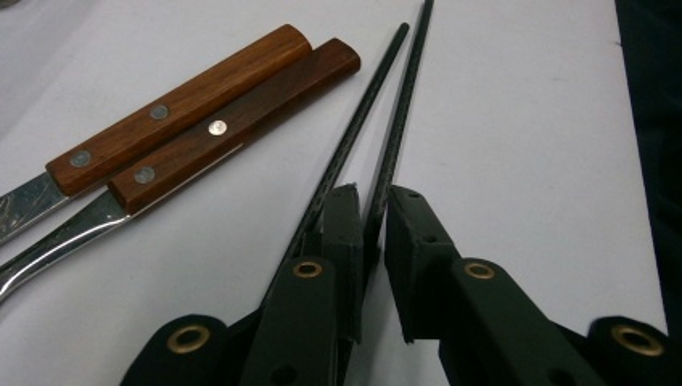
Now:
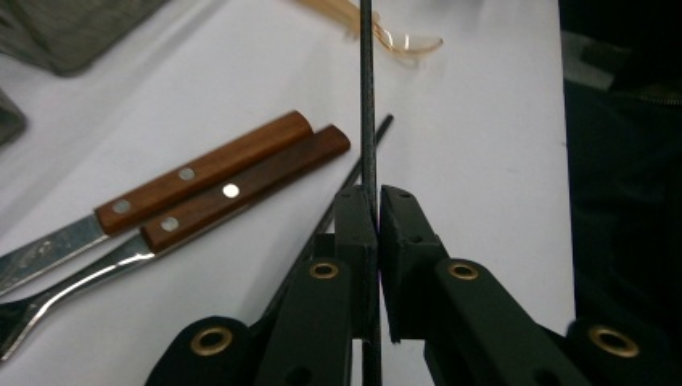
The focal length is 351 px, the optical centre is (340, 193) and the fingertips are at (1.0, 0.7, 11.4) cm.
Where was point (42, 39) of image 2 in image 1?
out of view
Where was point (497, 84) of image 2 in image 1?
out of view
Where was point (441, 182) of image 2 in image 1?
[474, 99]
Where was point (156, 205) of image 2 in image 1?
[125, 153]
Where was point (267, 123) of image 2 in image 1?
[255, 42]
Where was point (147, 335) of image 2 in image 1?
[134, 312]
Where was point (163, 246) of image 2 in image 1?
[140, 204]
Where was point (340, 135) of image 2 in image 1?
[346, 50]
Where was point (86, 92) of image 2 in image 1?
[23, 26]
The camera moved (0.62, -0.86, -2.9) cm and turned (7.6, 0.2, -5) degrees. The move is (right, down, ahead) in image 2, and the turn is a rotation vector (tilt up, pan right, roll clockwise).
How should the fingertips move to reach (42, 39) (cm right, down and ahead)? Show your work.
In image 1: out of view, so can't triangulate
Depth by eye ≈ 16.2 cm
Right of the camera ≈ -13.9 cm
Down from the camera ≈ -7.2 cm
Offset = (right, down, depth) - fingertips = (-13.9, -7.2, 16.2) - (1.0, 0.7, 11.4) = (-14.9, -7.9, 4.8) cm
Would closing now pinch that exact spot? no
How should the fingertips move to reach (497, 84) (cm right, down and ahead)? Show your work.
In image 1: out of view, so can't triangulate
Depth by eye ≈ 22.3 cm
Right of the camera = (x - centre x) × depth / focal length = (497 - 340) × 22.3 / 351 = 10.0 cm
Down from the camera = (y - centre y) × depth / focal length = (84 - 193) × 22.3 / 351 = -6.9 cm
Offset = (right, down, depth) - fingertips = (10.0, -6.9, 22.3) - (1.0, 0.7, 11.4) = (9.0, -7.6, 10.9) cm
Would closing now pinch that exact spot? no
